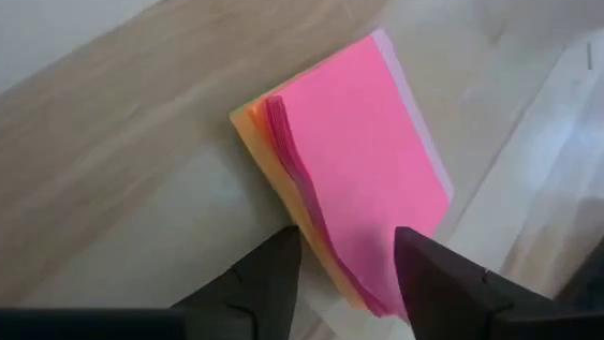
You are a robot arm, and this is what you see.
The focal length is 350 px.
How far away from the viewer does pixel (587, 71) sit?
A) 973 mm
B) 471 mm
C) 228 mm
C
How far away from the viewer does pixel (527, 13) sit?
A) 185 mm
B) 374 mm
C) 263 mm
A
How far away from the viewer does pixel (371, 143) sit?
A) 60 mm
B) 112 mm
B
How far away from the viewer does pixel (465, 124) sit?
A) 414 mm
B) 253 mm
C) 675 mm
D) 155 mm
D
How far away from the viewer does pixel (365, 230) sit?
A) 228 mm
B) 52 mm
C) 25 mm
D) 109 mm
D
